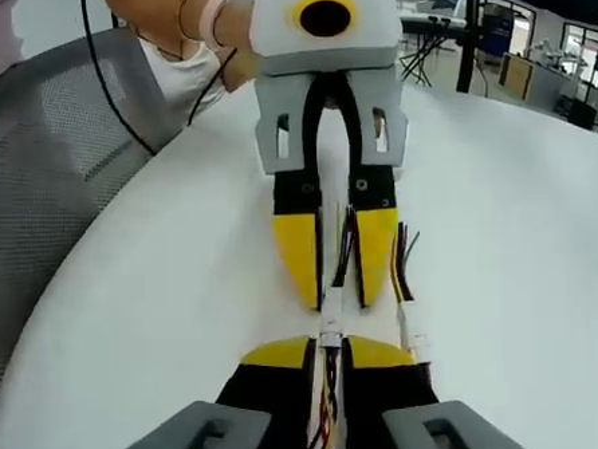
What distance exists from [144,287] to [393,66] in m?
0.201

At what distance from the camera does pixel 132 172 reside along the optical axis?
27.1 centimetres

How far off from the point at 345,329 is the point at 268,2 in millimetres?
166

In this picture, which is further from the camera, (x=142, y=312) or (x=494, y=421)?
(x=142, y=312)

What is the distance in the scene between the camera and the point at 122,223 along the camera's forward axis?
0.671 feet

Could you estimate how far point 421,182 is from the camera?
0.753ft

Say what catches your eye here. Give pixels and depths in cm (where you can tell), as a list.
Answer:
- grey mesh chair [4,197]
- white connector [406,321]: 13.2 cm

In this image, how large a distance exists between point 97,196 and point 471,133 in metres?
0.451

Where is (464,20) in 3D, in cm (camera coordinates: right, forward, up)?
(30.2, 35.8, 38.3)

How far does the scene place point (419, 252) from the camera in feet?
0.563

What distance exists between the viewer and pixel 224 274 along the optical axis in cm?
16.6

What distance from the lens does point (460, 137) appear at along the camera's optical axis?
30.6 cm

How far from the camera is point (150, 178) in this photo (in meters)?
0.253

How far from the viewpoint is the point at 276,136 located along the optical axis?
0.493ft

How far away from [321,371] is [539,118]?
2.152 feet

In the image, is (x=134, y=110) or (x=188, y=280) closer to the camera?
(x=188, y=280)

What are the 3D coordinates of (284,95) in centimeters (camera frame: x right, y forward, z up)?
(-0.9, 15.0, 7.3)

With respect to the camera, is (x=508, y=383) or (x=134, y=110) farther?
(x=134, y=110)
